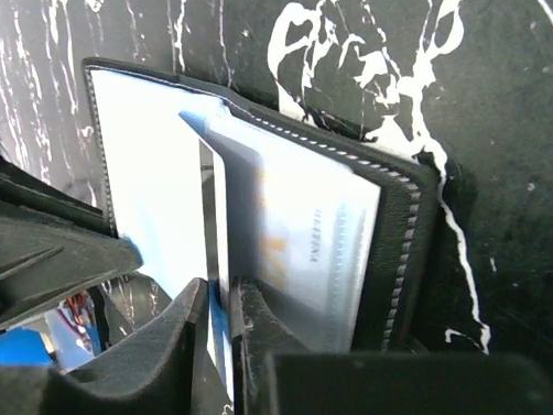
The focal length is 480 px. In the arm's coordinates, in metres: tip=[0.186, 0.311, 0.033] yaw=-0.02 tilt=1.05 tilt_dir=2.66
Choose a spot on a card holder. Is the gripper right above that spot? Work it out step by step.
Card holder: pixel (402, 178)
Spot straight below the gripper: (228, 283)
Offset right in the image: about 0.050 m
Offset up in the image: about 0.049 m
Image right, in the arm's axes = (cos(yaw), sin(yaw)) = (cos(-0.02), sin(-0.02)) = (1.000, -0.020)
Image up, in the arm's axes = (-sin(yaw), cos(yaw)) = (0.020, 1.000)
Move = offset right * image right + offset up * image up = 0.050 * (1.000, -0.020) + 0.049 * (0.020, 1.000) = (0.051, 0.048) m
Goal = tip + move = (0.186, 0.311) + (0.051, 0.048) = (0.237, 0.359) m
Length of the move = sqrt(0.051^2 + 0.048^2) = 0.070 m
Lined up (within 0.02 m)? 0.070 >= 0.02, so no
